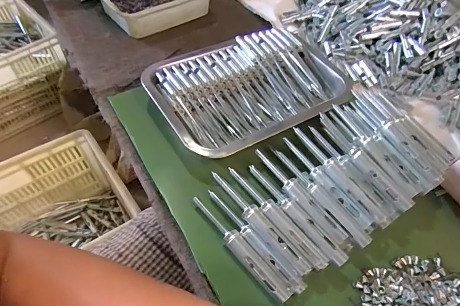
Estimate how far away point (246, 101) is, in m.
0.429
